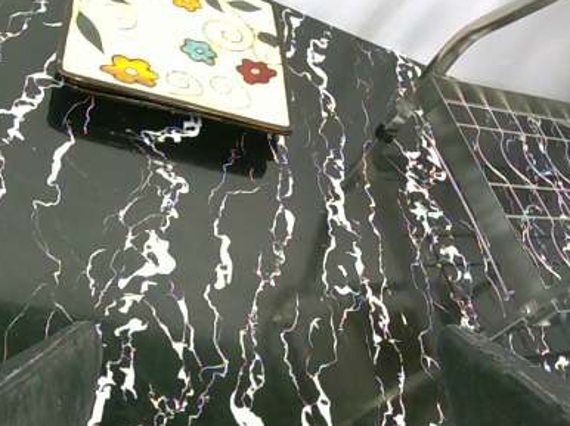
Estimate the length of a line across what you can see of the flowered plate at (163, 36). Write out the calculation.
Physical size ≈ 20.3 cm
Edges: (72, 11), (281, 61)
Size in pixels = √((281 - 72)² + (61 - 11)²) = 215 px
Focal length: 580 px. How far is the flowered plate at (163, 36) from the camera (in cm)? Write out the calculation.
Distance = focal length × physical size / size in pixels = 580 × 20.3 / 215 = 54.8 cm
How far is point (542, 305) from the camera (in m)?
0.479
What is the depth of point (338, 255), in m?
0.518
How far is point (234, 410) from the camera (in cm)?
39.9
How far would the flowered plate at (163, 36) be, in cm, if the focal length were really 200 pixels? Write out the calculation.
Distance = focal length × physical size / size in pixels = 200 × 20.3 / 215 = 18.9 cm
